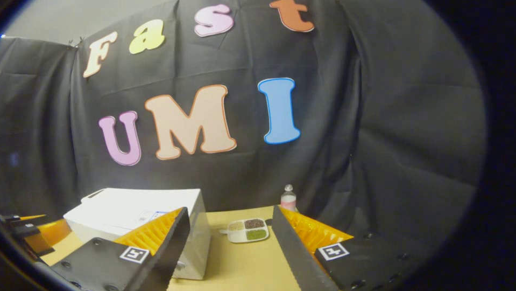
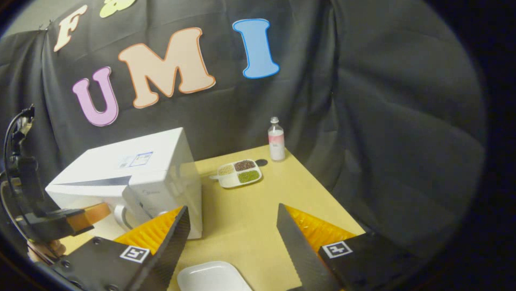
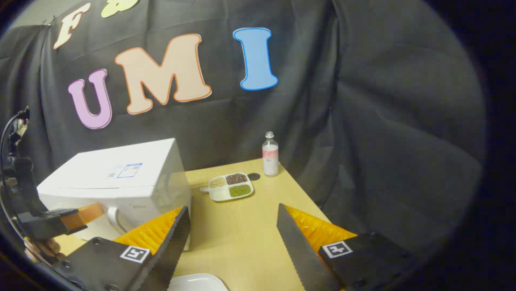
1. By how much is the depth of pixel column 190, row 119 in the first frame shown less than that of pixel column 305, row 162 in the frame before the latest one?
27.4 cm
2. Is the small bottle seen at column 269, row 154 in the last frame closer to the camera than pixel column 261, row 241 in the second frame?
no
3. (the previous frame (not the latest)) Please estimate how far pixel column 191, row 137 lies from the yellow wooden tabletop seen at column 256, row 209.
44.0 cm
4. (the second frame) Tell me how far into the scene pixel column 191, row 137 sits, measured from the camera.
69.3 cm
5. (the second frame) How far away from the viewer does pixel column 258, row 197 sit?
50.9 cm
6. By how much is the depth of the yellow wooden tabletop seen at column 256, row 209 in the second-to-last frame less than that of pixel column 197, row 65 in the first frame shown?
13.7 cm
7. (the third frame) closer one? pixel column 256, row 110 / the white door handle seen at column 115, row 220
the white door handle seen at column 115, row 220
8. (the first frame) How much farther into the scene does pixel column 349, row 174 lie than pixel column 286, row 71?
13.6 cm
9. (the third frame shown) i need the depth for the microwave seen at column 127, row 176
26.9 cm
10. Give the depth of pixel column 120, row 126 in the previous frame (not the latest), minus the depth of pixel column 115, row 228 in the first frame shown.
30.8 cm
